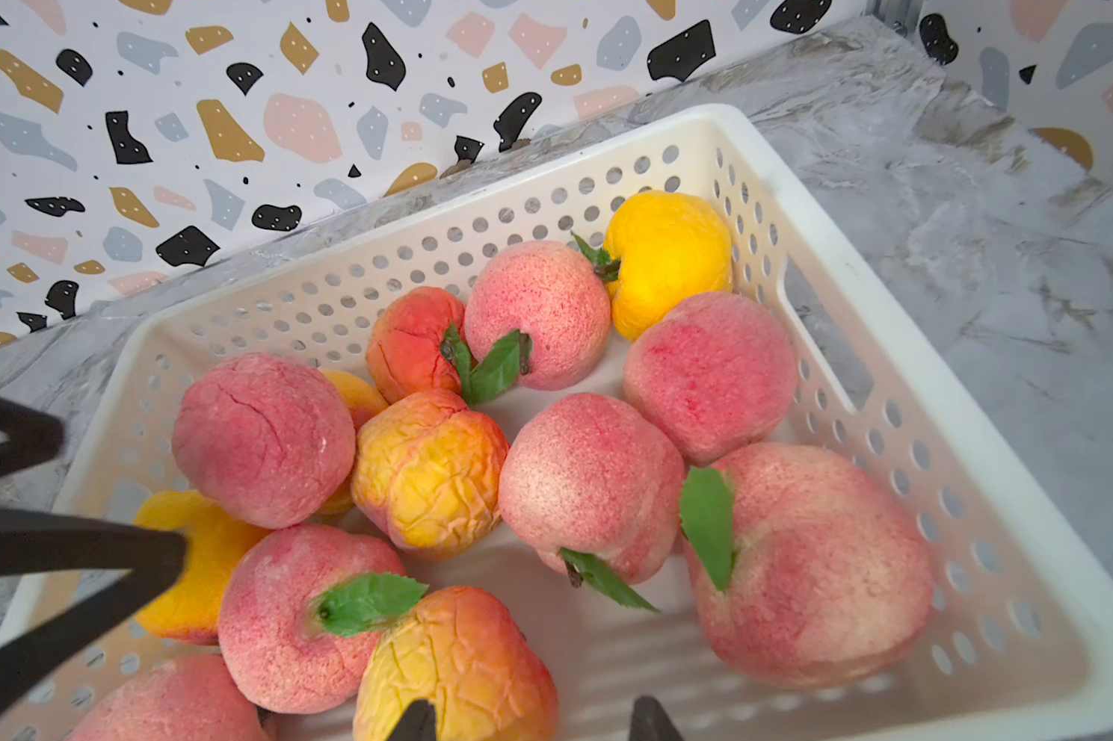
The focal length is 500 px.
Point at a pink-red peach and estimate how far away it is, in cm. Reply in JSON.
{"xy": [820, 611], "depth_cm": 14.2}
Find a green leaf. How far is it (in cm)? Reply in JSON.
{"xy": [705, 502], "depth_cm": 14.5}
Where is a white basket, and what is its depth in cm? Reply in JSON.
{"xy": [1029, 663], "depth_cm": 12.5}
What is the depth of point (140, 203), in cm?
47.0
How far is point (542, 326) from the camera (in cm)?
24.2
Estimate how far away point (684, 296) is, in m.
0.23
